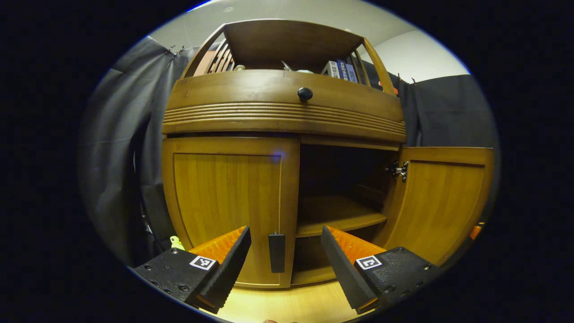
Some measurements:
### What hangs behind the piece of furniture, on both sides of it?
Dark curtains or fabric

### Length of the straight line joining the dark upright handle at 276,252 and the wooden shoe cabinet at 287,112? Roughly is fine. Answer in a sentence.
The dark upright handle at 276,252 and the wooden shoe cabinet at 287,112 sit about 311 mm from each other.

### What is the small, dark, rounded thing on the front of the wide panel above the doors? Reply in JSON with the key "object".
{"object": "knob"}

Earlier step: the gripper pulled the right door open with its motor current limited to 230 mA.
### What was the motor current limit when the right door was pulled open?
230 mA

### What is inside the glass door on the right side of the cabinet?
The door isn't glass; it looks wooden.

